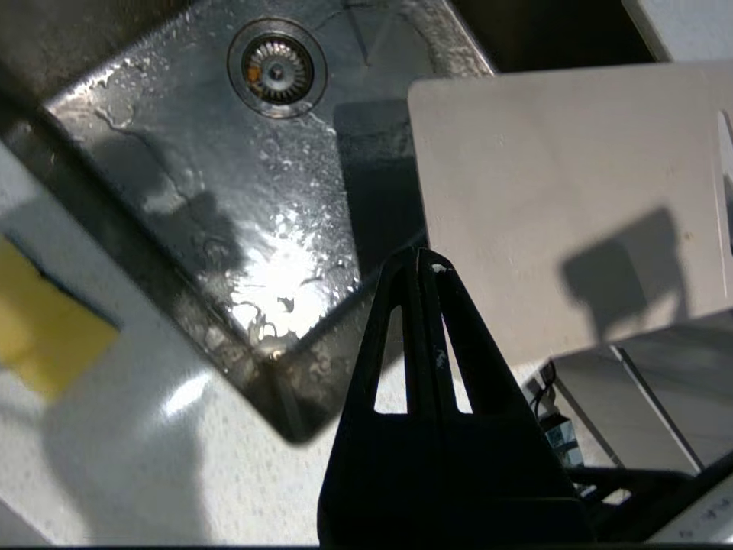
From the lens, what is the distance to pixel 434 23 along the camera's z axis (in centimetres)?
64.2

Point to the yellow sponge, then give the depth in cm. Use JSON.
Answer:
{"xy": [18, 317], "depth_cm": 31.5}

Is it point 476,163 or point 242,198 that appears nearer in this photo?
point 476,163

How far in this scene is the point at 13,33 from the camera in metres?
0.419

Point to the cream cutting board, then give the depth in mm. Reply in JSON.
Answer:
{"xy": [575, 199], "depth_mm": 454}

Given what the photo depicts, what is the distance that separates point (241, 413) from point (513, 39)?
0.534 metres

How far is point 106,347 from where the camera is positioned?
344 millimetres

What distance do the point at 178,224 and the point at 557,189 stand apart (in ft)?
1.339

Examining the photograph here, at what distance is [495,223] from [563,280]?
0.291ft

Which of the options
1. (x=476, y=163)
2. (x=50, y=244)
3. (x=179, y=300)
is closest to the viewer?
(x=50, y=244)

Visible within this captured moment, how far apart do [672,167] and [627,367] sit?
0.508 meters

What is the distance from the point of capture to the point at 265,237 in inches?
23.47

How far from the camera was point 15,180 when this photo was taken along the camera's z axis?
33.1cm

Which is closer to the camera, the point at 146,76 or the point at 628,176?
the point at 628,176

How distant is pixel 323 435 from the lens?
1.283 ft

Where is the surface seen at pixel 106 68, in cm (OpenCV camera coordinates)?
(-28.1, -22.4, 54.4)

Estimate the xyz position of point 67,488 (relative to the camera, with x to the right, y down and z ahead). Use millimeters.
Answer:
(-204, 146, 339)

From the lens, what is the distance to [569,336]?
0.453 metres

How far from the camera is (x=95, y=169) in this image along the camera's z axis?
1.789ft
